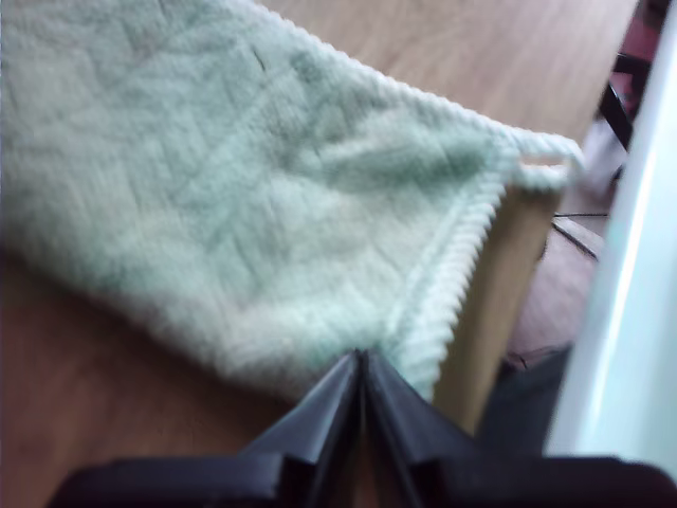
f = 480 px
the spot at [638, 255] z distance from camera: 19.8 cm.
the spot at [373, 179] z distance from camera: 17.7 cm.
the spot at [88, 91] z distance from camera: 16.7 cm.
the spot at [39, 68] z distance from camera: 16.6 cm.
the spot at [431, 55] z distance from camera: 21.4 cm.
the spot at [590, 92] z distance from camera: 23.0 cm.
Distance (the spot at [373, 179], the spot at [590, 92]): 12.9 cm.
